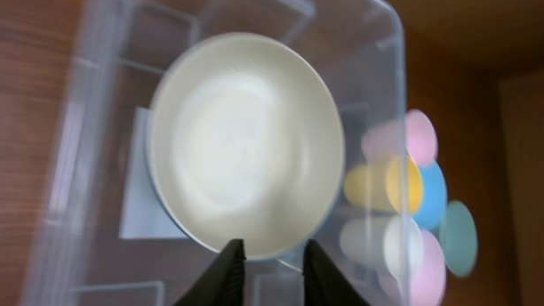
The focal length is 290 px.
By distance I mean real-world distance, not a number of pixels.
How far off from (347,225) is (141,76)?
312mm

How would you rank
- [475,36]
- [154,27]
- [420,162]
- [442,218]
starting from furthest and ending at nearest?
[475,36], [442,218], [420,162], [154,27]

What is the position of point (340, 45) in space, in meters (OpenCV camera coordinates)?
(0.079, -0.124, 0.330)

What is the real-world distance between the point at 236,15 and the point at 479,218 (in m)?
0.650

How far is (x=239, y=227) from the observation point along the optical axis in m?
0.270

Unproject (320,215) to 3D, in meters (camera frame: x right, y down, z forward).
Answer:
(0.048, 0.061, 0.283)

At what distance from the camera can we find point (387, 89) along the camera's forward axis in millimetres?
294

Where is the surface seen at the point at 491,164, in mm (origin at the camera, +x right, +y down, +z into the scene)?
(531, 27, 683)

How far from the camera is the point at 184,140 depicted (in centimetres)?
27.2

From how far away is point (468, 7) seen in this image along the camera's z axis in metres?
0.500

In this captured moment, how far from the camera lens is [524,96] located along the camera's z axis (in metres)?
0.708

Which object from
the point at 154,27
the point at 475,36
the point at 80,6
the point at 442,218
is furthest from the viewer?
the point at 475,36

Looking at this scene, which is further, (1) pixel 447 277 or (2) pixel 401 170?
(1) pixel 447 277

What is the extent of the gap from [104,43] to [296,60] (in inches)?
7.44

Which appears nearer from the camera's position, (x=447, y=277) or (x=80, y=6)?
(x=80, y=6)

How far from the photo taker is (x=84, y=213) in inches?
9.97

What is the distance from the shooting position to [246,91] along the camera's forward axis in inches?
12.10

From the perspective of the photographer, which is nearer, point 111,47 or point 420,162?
point 111,47

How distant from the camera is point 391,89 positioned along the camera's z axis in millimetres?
291

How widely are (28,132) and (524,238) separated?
0.943 m

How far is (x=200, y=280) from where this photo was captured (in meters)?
0.067

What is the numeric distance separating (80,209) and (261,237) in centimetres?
16.0

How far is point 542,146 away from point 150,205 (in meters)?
0.857
